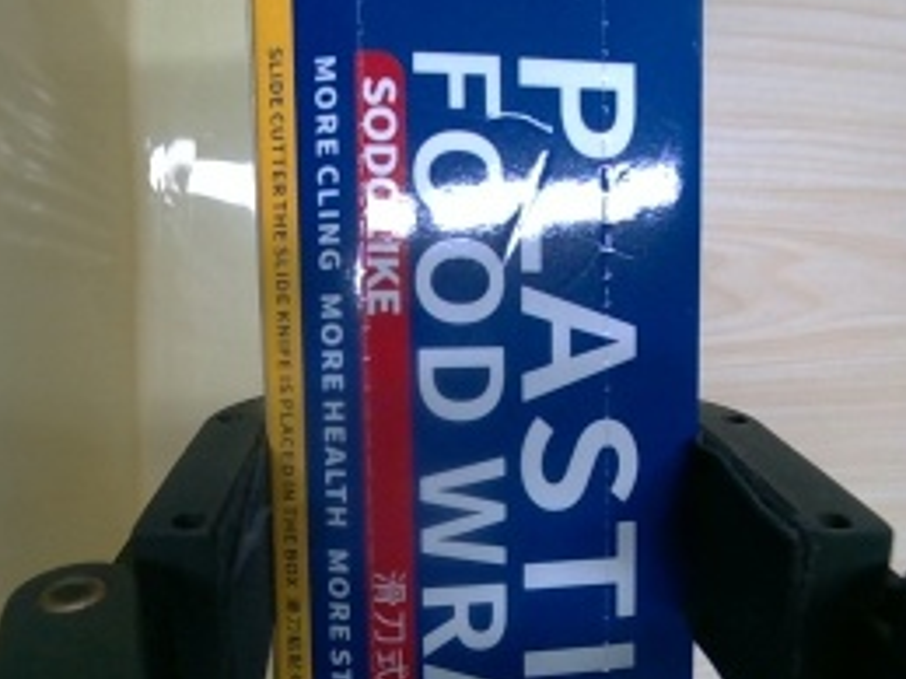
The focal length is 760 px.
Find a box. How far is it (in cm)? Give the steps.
Position in the image: (477, 117)
Edges: (271, 406), (694, 406)
Span in pixels = 694 - 271 = 423 px
Actual span ≈ 5.0 cm
Depth = focal length × actual span / span in pixels = 760 × 5.0 / 423 = 9.0 cm
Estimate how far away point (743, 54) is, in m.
0.33
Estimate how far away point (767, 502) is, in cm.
7.9
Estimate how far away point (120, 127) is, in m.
0.28
